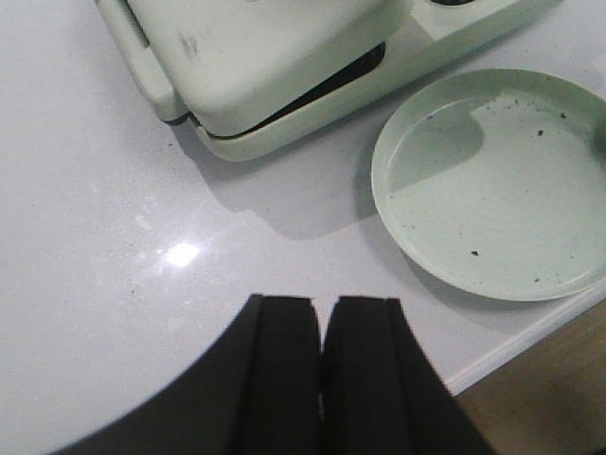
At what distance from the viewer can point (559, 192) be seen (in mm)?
387

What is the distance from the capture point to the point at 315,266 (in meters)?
0.393

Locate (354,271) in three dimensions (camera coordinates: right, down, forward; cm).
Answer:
(3.5, 3.0, 38.7)

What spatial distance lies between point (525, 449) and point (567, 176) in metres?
0.758

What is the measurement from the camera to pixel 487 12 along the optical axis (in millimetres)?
403

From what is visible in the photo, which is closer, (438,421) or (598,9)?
(438,421)

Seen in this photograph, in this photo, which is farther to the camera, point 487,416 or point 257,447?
point 487,416

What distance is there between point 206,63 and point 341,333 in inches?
11.54

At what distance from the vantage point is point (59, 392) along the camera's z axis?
0.377 m

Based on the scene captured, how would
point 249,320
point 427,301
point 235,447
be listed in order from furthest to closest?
1. point 427,301
2. point 249,320
3. point 235,447

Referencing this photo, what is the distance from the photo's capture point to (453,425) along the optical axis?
0.078 m

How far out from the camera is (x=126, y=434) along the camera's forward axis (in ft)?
0.232

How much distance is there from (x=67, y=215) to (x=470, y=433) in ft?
1.367

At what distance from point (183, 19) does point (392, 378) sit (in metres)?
0.342

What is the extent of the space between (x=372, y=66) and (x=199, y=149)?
15.2cm

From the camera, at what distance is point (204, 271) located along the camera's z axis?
0.403m

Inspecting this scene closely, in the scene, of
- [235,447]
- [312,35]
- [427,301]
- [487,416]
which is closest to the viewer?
[235,447]

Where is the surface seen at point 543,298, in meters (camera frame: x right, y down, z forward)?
(0.144, 0.043, 0.343)

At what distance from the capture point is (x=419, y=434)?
7.5 cm

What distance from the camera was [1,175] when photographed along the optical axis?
467 mm

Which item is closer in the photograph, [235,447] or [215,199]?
[235,447]

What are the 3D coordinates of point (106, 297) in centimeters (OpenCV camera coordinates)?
(-13.5, 4.8, 40.4)

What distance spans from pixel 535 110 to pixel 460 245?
12.6 centimetres
